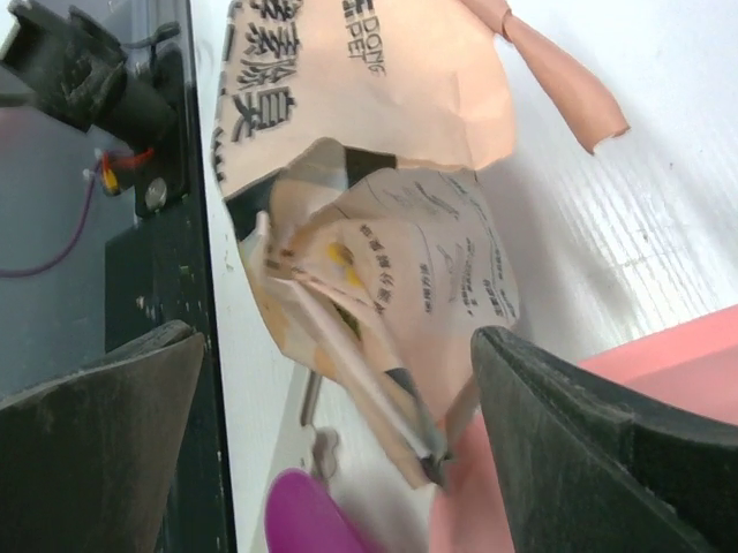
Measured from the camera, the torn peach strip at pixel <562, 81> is 167mm away.
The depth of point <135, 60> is 568mm.
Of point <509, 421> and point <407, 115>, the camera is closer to point <509, 421>.
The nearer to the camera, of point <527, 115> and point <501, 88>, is point <501, 88>.
